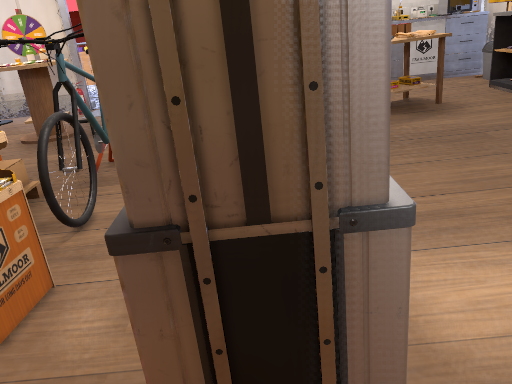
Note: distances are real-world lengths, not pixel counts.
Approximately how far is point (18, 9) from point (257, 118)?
24.238 feet

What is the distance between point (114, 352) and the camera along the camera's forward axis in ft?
5.103

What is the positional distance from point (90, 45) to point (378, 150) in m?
0.178

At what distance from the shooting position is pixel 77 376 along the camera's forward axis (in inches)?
57.58

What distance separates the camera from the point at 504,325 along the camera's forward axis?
1.474 m

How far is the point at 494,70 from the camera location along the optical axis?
17.459 ft

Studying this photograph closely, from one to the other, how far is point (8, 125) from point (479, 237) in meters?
6.818

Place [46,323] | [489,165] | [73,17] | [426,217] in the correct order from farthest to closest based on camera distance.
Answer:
[73,17], [489,165], [426,217], [46,323]

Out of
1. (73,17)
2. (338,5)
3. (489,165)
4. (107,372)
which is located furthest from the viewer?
(73,17)

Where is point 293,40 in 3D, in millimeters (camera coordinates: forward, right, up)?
(237, 21, 85)

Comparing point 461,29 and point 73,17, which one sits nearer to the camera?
point 461,29

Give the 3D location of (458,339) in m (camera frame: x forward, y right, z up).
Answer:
(1.436, 0.684, -0.498)

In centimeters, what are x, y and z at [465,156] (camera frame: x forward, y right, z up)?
(310.8, 153.1, 25.9)

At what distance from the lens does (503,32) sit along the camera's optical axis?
203.09 inches

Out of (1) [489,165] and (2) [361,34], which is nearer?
(2) [361,34]

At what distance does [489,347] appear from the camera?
138.9cm

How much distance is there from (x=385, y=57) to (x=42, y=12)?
777.6cm

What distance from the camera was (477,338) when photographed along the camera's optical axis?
1.431m

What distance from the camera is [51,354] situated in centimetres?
158.1

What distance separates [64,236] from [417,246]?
1985 mm

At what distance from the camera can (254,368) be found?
0.317 m

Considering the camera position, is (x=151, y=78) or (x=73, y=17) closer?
(x=151, y=78)

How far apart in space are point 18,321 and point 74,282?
1.049 feet
